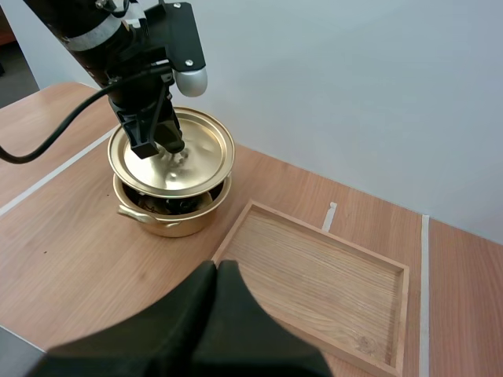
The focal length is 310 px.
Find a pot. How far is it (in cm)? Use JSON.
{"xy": [167, 225], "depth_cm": 39.7}
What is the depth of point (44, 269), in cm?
38.7
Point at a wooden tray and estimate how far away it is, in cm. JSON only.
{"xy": [332, 290], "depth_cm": 41.5}
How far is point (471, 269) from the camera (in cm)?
48.0
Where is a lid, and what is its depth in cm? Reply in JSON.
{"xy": [191, 172], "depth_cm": 39.8}
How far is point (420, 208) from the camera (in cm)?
54.5
